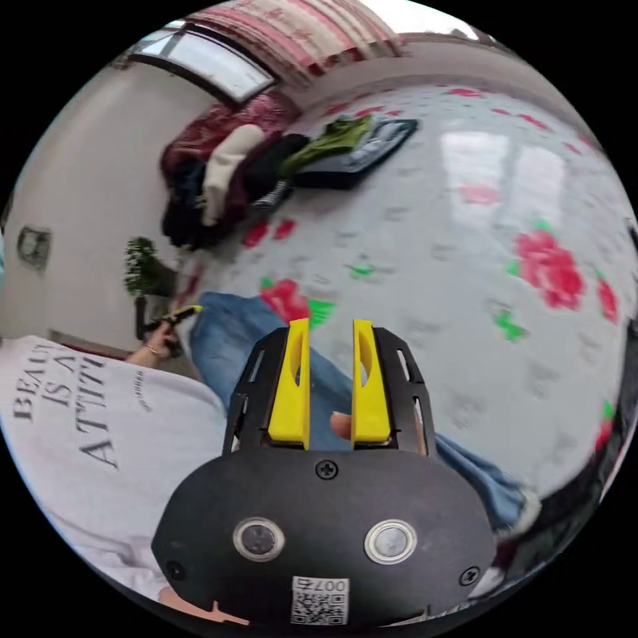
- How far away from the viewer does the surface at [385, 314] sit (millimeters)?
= 276
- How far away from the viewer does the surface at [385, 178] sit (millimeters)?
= 340
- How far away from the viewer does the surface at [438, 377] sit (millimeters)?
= 212
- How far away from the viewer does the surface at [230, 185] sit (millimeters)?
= 461
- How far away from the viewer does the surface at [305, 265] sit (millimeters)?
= 400
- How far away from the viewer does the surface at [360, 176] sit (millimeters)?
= 361
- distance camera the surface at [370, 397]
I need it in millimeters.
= 70
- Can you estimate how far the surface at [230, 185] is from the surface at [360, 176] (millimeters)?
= 409
